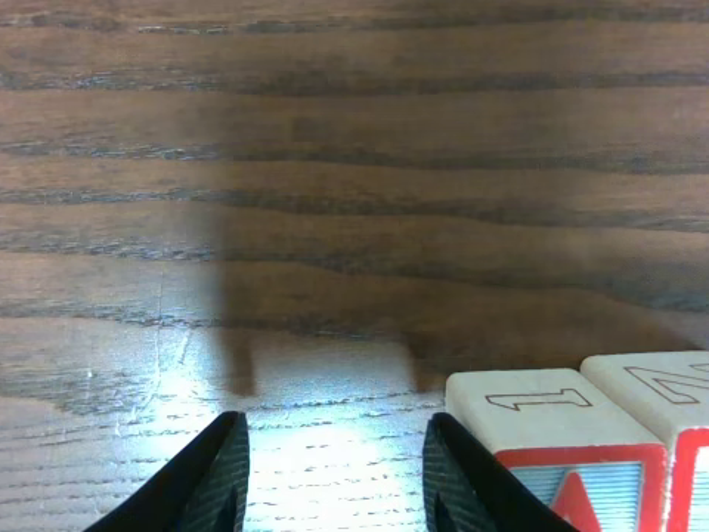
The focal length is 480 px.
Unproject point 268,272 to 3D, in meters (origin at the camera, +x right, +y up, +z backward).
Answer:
(-0.018, -0.001, -0.100)

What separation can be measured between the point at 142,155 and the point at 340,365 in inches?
2.37

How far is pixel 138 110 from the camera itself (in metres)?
0.093

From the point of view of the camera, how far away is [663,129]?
0.327ft

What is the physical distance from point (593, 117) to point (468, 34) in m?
0.030

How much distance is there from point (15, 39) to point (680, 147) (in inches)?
5.27

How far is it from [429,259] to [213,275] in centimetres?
4.6

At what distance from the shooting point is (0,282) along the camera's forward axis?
0.097 meters

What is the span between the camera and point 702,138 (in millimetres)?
101

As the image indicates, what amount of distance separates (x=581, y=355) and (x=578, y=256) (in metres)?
0.022

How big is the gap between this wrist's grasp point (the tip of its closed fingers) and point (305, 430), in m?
0.015

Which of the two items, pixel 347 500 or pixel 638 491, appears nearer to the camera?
pixel 638 491

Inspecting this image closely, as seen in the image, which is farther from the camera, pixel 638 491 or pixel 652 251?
pixel 652 251

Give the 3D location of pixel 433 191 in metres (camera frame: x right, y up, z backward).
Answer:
(0.016, 0.015, -0.099)

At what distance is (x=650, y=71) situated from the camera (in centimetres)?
9.7

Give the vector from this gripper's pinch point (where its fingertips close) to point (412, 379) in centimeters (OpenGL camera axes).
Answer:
(1.8, 0.9, -1.2)

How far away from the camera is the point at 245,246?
0.099 metres

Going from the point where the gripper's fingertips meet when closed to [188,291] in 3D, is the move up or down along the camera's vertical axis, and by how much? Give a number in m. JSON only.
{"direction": "up", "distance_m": 0.028}

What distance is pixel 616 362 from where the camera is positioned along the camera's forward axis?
4.09 inches

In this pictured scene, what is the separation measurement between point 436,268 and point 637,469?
4.9cm

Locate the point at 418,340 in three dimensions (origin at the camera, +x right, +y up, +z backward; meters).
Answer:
(0.014, -0.016, -0.105)

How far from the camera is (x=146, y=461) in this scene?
0.107 metres

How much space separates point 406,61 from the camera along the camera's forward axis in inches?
3.70

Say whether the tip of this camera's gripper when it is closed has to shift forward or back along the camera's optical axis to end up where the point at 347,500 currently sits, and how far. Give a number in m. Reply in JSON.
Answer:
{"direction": "forward", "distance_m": 0.017}
